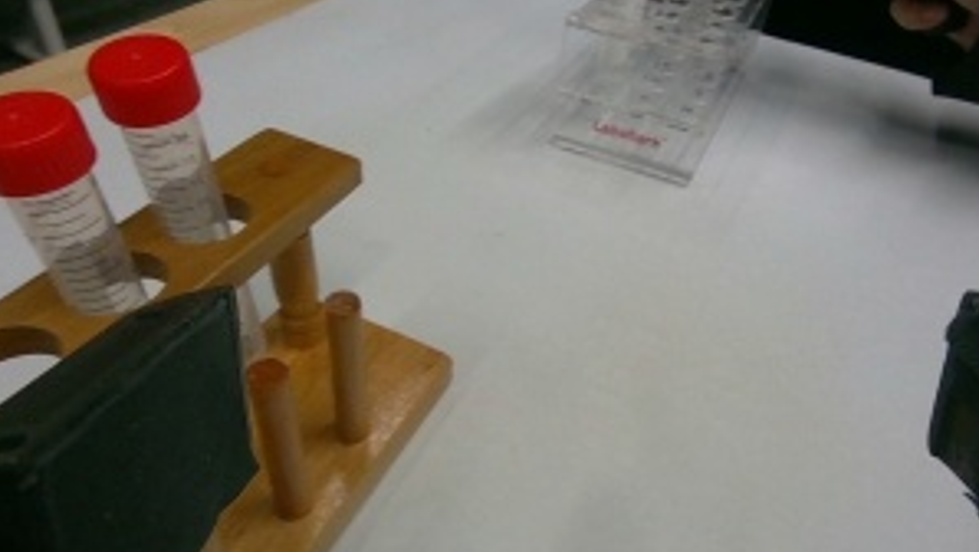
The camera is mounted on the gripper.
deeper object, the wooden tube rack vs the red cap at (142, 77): The wooden tube rack.
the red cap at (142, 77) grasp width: 2 centimetres.
